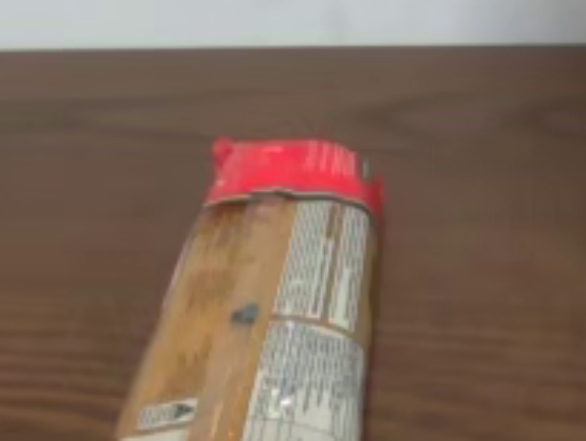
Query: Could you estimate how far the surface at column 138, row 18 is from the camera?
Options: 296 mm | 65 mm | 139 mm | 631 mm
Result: 631 mm
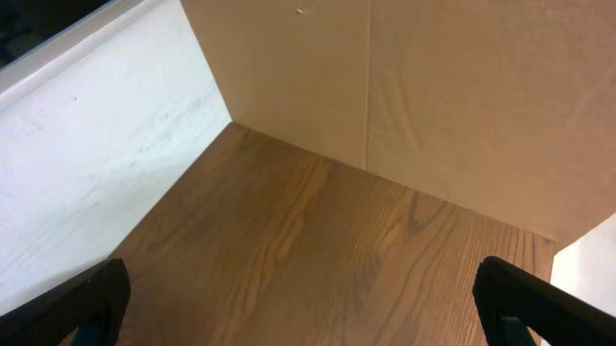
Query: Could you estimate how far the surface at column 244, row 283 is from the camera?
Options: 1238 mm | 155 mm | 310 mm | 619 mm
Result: 619 mm
